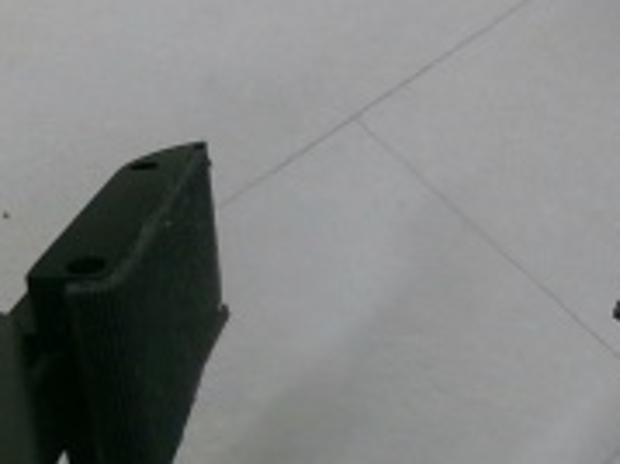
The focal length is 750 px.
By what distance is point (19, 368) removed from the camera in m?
0.074

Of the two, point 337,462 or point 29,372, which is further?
point 337,462

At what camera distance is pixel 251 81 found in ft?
0.603

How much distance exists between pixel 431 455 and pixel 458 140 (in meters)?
0.075

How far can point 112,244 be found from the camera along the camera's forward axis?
8.4 centimetres

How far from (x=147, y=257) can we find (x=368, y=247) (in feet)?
0.263

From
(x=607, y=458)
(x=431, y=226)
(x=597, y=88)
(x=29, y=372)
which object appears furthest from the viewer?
(x=597, y=88)

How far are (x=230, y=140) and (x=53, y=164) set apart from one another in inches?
1.51

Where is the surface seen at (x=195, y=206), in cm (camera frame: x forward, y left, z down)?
(10.4, 1.5, -0.3)

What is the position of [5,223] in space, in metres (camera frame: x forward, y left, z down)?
(0.162, 0.063, -0.002)

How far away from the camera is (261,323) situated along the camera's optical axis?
150 millimetres

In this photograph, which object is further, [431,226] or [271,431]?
[431,226]

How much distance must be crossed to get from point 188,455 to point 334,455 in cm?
2.6

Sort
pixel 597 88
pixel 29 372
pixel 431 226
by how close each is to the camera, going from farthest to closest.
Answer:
pixel 597 88 > pixel 431 226 > pixel 29 372

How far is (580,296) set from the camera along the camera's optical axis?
15.2 cm

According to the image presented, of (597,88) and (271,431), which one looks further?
(597,88)

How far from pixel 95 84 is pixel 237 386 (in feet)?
0.273

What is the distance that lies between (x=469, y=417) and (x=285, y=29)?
0.108 metres

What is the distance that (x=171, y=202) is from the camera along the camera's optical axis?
0.095 meters

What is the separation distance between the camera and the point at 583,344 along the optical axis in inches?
5.77

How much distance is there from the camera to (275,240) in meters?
0.160

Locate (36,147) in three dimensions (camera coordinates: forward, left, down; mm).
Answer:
(173, 60, -18)

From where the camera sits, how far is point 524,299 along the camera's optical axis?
152mm
